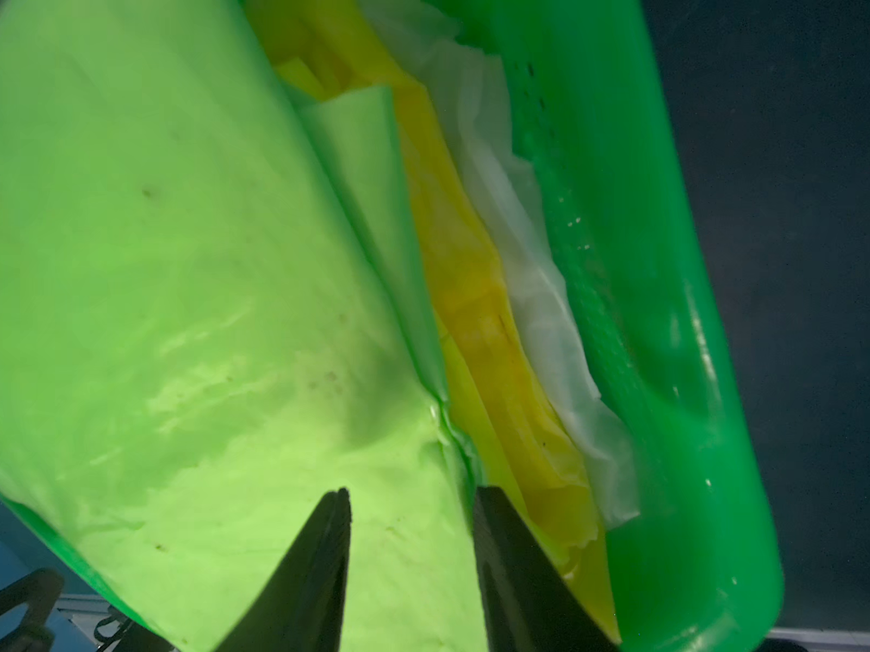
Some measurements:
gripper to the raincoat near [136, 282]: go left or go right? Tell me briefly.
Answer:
Left, that's it.
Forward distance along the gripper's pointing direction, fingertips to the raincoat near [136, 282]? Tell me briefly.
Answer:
Roughly 0.022 m ahead of the tips.
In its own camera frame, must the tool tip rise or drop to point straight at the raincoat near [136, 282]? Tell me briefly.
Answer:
Should be up.
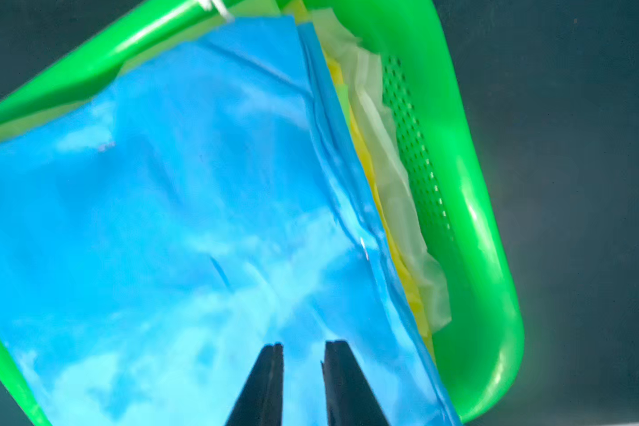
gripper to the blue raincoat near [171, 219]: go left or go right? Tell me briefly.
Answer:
Left, that's it.
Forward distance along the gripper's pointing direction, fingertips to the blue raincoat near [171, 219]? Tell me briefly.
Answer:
Roughly 0.063 m ahead of the tips.
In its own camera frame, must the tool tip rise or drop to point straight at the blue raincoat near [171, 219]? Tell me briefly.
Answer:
Should be up.
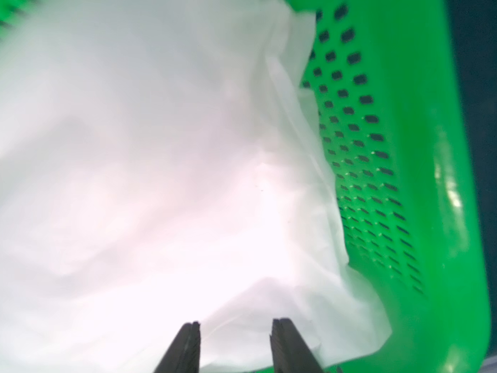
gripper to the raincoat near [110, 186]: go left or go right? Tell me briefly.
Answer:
Left, that's it.
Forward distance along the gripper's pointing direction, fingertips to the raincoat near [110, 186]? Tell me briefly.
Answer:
Roughly 0.065 m ahead of the tips.
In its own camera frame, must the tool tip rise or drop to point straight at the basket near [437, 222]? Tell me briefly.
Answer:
Should be up.
